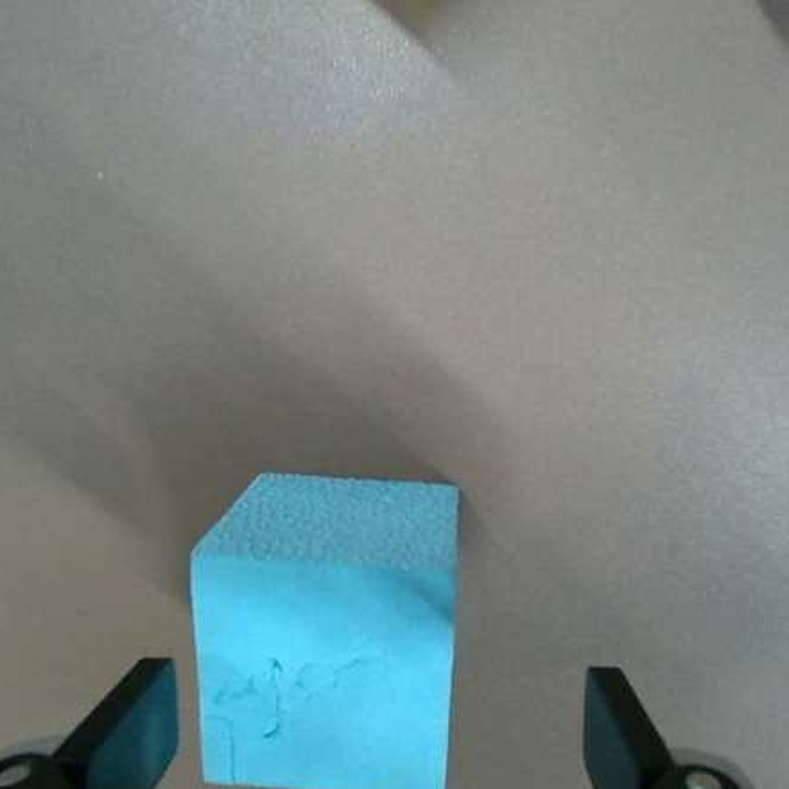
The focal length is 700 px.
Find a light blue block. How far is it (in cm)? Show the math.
Pixel: (325, 574)
Opposite edges: (195, 629), (451, 643)
Size in pixels = sqrt((451 - 195)^2 + (643 - 629)^2) = 256 px
Actual size: about 5.7 cm
Depth = focal length * actual size / size in pixels = 700 * 5.7 / 256 = 15.6 cm
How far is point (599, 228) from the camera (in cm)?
18.3
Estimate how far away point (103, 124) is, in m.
0.184
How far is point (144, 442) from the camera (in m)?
0.207
